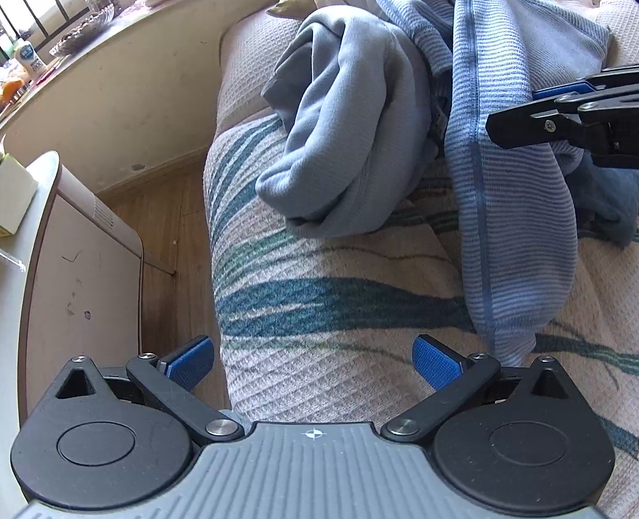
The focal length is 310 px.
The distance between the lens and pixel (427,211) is 9.5 in.
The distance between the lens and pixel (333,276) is 8.3 in.
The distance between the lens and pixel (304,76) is 9.6 in.
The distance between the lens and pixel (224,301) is 9.9 in.
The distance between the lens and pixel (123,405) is 2.4 in.
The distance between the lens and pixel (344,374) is 7.5 in.
